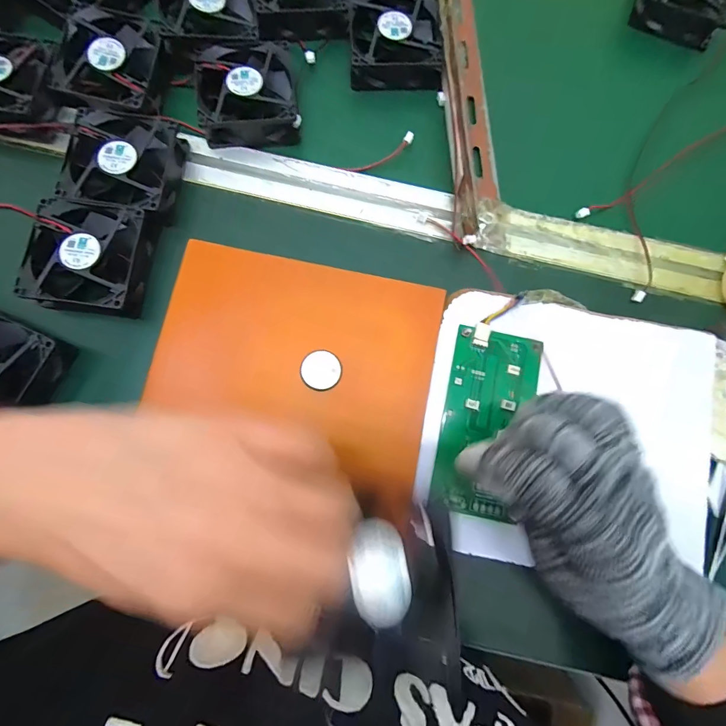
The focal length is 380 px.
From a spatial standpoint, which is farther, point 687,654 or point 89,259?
point 89,259

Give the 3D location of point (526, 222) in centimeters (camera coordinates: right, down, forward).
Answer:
(14.0, -12.0, 32.2)

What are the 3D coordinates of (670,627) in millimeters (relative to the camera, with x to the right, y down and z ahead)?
(149, 128, 183)

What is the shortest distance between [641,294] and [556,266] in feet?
0.23

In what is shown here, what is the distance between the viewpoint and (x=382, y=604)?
0.17m

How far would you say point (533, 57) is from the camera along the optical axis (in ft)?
1.55

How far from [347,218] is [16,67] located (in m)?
0.29

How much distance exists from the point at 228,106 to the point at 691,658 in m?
0.46

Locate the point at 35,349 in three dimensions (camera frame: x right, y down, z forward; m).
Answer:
(-0.230, -0.009, 0.265)

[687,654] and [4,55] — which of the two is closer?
[687,654]

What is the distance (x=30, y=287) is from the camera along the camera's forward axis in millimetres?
277

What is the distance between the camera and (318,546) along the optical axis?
0.14 metres

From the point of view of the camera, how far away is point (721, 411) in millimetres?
295

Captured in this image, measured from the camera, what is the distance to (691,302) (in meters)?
0.32

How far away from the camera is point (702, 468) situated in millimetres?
280

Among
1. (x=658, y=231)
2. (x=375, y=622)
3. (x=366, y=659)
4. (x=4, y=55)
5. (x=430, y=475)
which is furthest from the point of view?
(x=658, y=231)

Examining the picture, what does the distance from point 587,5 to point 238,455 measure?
0.61 metres

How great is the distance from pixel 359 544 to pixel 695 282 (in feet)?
1.16

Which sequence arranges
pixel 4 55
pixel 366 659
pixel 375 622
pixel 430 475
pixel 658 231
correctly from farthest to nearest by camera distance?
1. pixel 658 231
2. pixel 4 55
3. pixel 430 475
4. pixel 366 659
5. pixel 375 622

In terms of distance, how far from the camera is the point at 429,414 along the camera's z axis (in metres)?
0.28

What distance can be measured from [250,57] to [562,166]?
0.40 metres

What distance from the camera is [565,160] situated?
0.49m

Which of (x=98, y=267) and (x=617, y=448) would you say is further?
(x=98, y=267)
